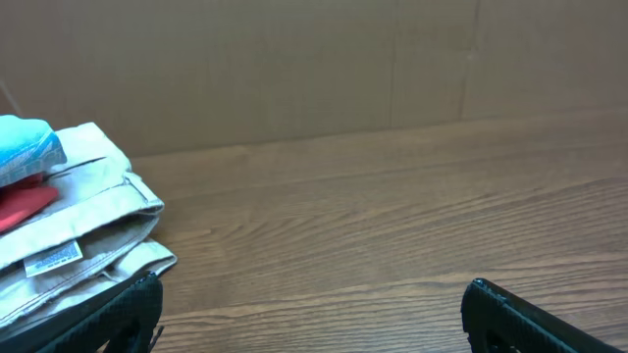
the small white label located at (x=51, y=259) from gripper fingertips (mm) ... 269
L/R of the blue fabric located at (x=31, y=150) w.r.t. gripper ... left
the blue fabric located at (x=31, y=150) depth along approach from fingertips (mm) ... 168
